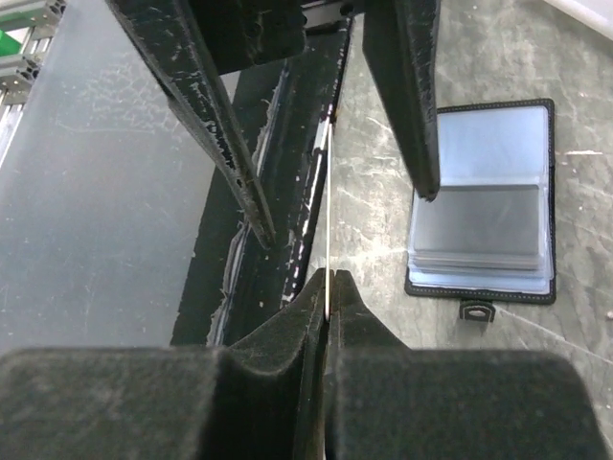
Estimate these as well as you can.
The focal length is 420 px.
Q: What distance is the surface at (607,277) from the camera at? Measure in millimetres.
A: 254
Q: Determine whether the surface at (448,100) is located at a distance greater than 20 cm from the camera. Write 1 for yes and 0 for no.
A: 1
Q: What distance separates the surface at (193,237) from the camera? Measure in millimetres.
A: 418
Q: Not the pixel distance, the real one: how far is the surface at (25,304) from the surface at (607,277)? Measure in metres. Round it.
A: 0.58
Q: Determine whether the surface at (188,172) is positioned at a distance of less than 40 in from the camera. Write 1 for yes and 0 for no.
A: 1
